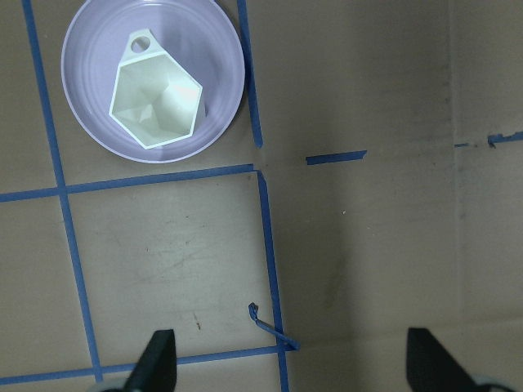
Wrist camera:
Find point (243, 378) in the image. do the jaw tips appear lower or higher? Higher.
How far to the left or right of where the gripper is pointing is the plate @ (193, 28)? Left 91mm.
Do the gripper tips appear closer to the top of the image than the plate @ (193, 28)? No.
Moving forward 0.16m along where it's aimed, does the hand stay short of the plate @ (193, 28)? Yes.
